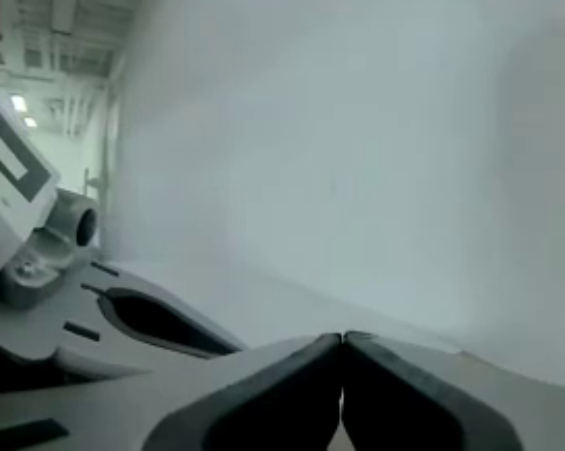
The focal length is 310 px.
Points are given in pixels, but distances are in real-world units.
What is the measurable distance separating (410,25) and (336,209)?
35.4 centimetres

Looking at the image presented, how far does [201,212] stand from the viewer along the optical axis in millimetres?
1089

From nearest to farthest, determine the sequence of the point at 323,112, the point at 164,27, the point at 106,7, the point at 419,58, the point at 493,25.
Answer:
the point at 493,25, the point at 419,58, the point at 323,112, the point at 164,27, the point at 106,7

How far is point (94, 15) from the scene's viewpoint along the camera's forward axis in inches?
104.95

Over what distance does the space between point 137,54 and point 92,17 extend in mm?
1347

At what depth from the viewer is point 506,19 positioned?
0.287m

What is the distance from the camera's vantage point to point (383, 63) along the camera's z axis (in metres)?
0.459

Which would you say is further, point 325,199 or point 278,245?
point 278,245

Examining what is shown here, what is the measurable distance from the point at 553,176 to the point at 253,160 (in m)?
0.668

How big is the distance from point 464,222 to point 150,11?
8.827 feet

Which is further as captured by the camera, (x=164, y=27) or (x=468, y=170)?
(x=164, y=27)

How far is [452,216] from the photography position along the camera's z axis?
391 millimetres

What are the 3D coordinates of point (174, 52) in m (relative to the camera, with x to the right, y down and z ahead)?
(-0.573, -0.840, 1.405)

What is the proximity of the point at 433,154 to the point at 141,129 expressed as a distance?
1888 millimetres

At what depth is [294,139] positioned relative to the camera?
0.663 m

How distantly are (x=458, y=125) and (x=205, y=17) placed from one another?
3.821 ft

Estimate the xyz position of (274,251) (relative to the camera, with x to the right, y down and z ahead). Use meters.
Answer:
(-0.020, 0.061, 0.749)

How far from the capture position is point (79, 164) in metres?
3.766

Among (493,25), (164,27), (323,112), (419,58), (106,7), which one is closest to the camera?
(493,25)

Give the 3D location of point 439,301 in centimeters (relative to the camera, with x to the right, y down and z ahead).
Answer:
(22.2, 11.7, 41.4)

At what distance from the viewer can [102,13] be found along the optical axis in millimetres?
2648

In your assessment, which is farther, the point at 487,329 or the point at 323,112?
the point at 323,112

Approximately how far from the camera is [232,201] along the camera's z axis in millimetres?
904
